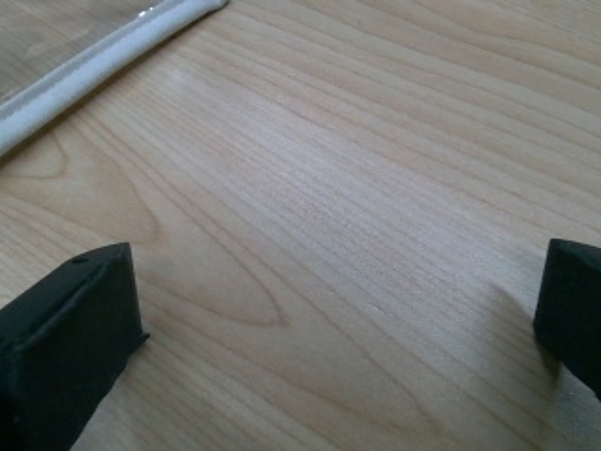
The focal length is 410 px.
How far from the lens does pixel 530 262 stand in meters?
0.104

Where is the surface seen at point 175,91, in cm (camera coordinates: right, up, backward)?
(-4.0, 4.3, -13.0)

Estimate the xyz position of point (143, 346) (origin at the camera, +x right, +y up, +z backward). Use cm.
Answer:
(-3.6, -2.8, -9.4)

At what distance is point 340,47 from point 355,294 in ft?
0.286

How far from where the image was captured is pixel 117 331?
7.3cm

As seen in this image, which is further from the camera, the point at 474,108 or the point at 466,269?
the point at 474,108

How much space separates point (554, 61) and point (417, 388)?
0.119m

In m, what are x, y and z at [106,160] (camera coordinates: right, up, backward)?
(-0.056, 0.019, -0.118)

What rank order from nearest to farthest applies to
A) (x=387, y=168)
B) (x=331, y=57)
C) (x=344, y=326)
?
1. (x=344, y=326)
2. (x=387, y=168)
3. (x=331, y=57)

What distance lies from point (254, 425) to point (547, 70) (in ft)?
0.459

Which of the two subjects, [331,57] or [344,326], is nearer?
[344,326]

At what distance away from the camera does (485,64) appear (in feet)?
0.445

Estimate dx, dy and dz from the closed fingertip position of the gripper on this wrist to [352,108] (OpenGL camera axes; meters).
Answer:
(0.007, 0.043, -0.015)

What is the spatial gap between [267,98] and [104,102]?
0.169ft

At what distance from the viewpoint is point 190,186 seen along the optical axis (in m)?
0.114

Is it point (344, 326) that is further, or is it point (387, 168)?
point (387, 168)

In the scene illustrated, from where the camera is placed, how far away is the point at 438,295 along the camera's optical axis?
0.327 feet

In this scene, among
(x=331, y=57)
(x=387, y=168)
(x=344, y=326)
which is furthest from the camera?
(x=331, y=57)

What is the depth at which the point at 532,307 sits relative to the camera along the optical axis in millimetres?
98

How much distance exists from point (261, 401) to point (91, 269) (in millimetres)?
46

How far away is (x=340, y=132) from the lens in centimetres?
12.2

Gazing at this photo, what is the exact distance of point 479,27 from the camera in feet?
0.474

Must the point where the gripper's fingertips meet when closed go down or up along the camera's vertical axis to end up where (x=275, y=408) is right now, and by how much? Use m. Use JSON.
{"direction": "down", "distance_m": 0.033}

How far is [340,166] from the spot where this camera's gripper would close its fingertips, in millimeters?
24

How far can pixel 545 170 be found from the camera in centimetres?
11.6

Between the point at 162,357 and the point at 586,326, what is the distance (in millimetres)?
86

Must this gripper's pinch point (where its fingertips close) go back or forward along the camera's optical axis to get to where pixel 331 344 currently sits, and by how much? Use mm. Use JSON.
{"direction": "back", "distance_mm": 18}
